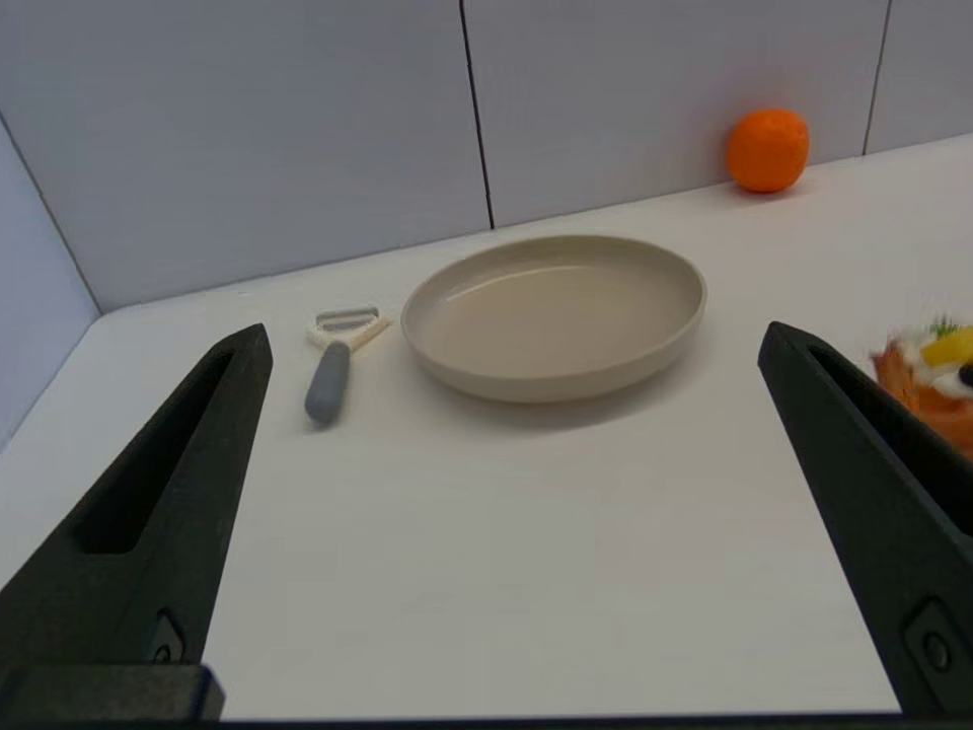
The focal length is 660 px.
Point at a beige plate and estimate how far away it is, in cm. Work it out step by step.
Position in the image: (557, 315)
Opposite edges: (405, 336), (705, 301)
Size in the image = √((705 − 405)² + (336 − 301)²) = 302 px
Actual size ≈ 20.5 cm
Depth = focal length × actual size / size in the image = 660 × 20.5 / 302 = 44.8 cm
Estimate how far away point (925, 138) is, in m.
0.685
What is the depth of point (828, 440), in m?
0.100
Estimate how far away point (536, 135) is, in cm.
62.8
